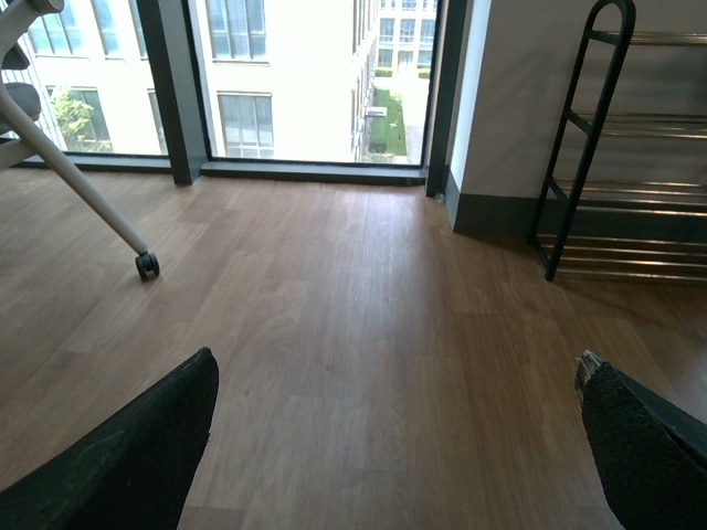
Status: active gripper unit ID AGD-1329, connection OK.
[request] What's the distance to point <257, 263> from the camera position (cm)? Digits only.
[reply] 105.5
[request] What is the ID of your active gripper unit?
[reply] The active gripper unit ID is AGD-1329.
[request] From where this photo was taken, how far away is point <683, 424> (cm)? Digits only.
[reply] 7.3
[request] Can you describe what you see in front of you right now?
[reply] I see a wood-look floor between my two dark gripper fingers, with a large window facing pale buildings, a black-framed rack on the right and a pale wheeled leg on the left.
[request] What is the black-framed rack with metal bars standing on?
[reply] The wood-look floor.
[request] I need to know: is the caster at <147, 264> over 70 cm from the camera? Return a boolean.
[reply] true
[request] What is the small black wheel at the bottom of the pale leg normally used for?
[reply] It lets the piece of furniture it is attached to roll across the floor.
